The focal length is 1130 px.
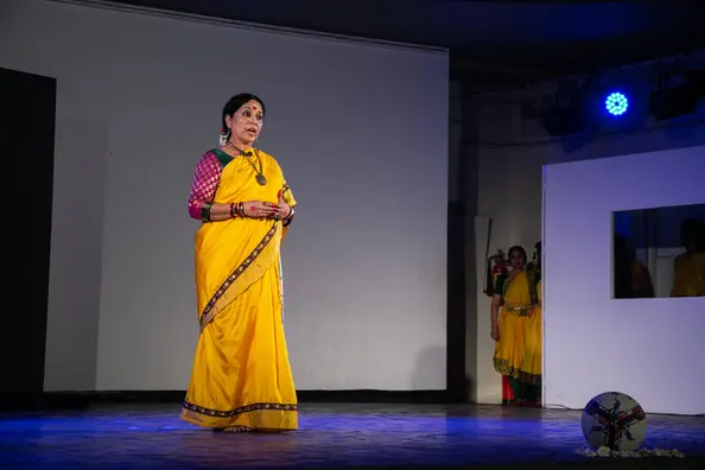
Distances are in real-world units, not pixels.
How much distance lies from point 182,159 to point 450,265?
341cm

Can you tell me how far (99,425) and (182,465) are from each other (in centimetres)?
237

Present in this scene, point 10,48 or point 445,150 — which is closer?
point 10,48

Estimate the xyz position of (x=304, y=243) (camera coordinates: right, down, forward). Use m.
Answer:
(-0.39, 0.07, 9.13)

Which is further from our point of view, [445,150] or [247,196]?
[445,150]

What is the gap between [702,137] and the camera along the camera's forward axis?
938 cm

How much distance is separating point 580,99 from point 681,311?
315cm

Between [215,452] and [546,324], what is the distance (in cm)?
523

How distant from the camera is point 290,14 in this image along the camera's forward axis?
884cm

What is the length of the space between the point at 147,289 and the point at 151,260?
0.22 meters

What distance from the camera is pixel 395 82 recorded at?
31.4ft

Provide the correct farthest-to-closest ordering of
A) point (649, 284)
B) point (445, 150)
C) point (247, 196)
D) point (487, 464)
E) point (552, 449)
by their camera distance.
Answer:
1. point (445, 150)
2. point (649, 284)
3. point (247, 196)
4. point (552, 449)
5. point (487, 464)

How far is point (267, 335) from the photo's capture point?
513cm

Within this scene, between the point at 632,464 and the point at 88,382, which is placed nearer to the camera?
the point at 632,464

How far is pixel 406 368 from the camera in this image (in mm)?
9461

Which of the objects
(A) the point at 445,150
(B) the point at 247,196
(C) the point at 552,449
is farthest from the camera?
(A) the point at 445,150

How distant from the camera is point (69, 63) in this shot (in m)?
8.34

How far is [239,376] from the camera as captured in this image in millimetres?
5109

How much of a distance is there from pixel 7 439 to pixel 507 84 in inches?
290

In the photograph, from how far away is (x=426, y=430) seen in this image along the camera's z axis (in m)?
5.65

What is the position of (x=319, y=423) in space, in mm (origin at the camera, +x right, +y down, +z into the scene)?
(-178, 1023, 6133)

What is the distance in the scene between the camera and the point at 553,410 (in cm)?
837

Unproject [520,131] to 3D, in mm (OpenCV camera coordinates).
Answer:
(1628, -1007, 10930)
